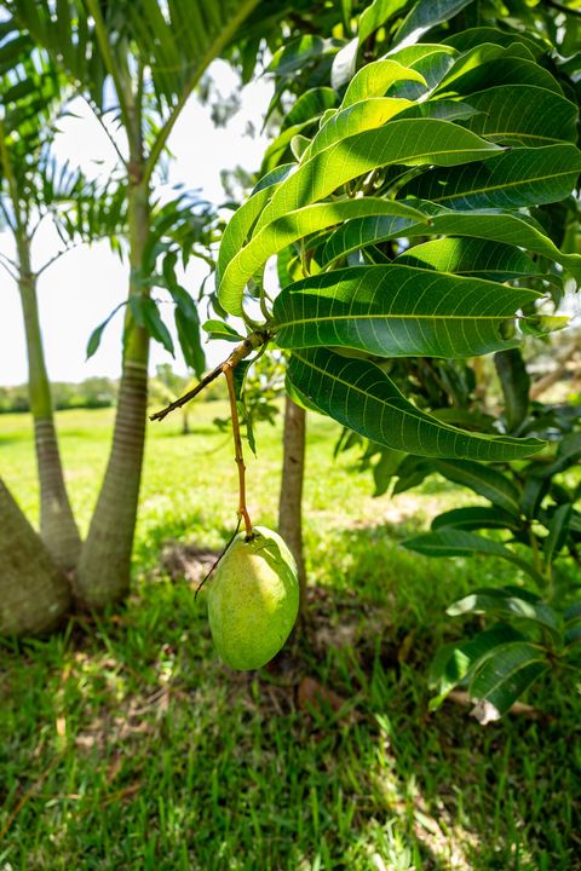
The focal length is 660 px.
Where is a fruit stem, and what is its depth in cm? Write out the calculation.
Pixel: (237, 448)
Edges: (228, 362), (248, 537)
Size in the image = √((248 − 228)² + (537 − 362)²) = 176 px
Actual size ≈ 12.4 cm
Distance from the camera = focal length × actual size ÷ size in the image = 660 × 12.4 ÷ 176 = 46.5 cm
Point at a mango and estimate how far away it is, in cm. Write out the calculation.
Pixel: (253, 599)
Edges: (241, 669), (264, 526)
Size in the image = √((264 − 241)² + (669 − 526)²) = 145 px
Actual size ≈ 11.9 cm
Distance from the camera = focal length × actual size ÷ size in the image = 660 × 11.9 ÷ 145 = 54.2 cm
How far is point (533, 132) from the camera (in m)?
0.579
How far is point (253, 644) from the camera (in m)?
0.538
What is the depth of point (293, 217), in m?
0.423
